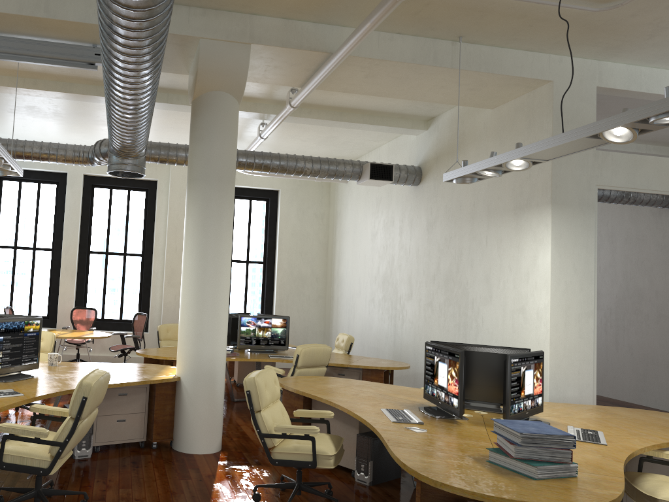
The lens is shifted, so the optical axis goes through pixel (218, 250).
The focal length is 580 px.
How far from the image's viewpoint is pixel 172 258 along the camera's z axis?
1227 cm

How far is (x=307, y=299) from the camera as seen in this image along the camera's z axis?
42.5 ft

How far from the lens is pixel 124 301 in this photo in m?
19.2

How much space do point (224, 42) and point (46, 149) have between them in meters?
4.05

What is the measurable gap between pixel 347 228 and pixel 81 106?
5890 millimetres

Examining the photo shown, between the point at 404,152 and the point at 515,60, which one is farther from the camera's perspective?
the point at 404,152

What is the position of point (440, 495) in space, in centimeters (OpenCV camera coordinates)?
(127, 141, 334)

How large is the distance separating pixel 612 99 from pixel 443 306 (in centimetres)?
350

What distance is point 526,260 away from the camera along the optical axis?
6631mm

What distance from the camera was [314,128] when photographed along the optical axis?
9.76 m

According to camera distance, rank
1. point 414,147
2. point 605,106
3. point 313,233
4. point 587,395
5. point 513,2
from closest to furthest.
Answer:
point 513,2, point 587,395, point 605,106, point 414,147, point 313,233

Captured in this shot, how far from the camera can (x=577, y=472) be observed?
128 inches

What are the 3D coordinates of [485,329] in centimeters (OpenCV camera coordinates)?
(335, 99, 729)

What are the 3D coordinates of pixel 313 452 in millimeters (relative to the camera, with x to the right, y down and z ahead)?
(695, 1471, 4229)

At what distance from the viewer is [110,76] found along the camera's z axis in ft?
16.1

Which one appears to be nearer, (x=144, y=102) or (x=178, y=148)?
(x=144, y=102)

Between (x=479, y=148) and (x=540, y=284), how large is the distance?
84.2 inches

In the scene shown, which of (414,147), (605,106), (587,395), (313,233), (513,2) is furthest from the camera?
(313,233)

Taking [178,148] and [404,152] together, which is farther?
[404,152]

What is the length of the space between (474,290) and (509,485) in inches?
198

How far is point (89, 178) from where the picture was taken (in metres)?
12.5

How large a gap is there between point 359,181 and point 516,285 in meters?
2.99

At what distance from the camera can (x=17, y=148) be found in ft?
28.7
